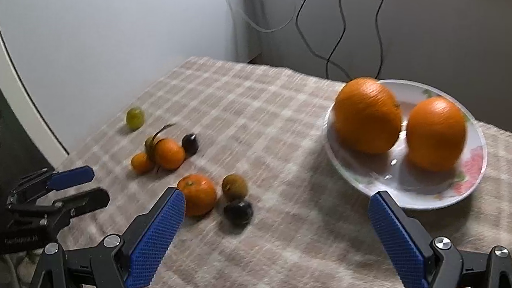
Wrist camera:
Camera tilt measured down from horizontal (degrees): 44
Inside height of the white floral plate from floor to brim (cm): 2.9
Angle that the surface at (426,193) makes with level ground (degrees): 37
